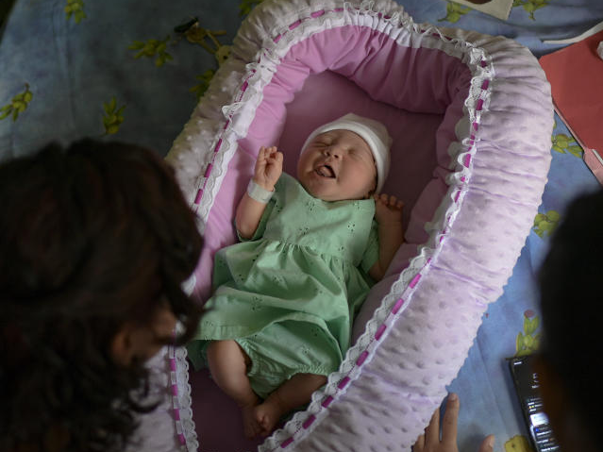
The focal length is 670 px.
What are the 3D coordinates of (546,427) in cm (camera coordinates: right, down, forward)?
(47, 39, 130)

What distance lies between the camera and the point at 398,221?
143cm

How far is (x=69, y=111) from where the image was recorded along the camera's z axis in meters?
1.62

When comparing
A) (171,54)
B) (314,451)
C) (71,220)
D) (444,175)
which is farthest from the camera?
(171,54)

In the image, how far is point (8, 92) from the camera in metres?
1.61

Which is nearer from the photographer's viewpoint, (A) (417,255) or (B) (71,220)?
(B) (71,220)

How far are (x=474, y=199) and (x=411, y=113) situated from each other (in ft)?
1.27

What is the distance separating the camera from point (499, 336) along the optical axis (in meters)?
1.39

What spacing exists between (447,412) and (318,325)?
0.29 metres

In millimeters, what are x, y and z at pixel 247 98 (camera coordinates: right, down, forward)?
(-114, -269, 1415)

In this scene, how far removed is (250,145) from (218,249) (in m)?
0.24

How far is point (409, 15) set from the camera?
5.12 ft

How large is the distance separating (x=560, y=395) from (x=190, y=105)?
1.22 meters

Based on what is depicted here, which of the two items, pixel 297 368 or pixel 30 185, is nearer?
pixel 30 185

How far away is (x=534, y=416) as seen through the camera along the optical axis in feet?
4.28

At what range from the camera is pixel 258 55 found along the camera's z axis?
145 cm

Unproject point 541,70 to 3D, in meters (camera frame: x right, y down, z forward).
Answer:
(0.50, -0.32, 1.39)

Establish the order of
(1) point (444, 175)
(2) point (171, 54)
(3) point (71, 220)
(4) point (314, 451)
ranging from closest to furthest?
1. (3) point (71, 220)
2. (4) point (314, 451)
3. (1) point (444, 175)
4. (2) point (171, 54)

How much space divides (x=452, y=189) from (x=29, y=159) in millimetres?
836

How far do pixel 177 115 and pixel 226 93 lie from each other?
0.23 meters

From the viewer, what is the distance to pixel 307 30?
56.9 inches

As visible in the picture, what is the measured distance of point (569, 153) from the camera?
158 centimetres

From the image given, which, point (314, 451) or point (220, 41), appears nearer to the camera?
point (314, 451)
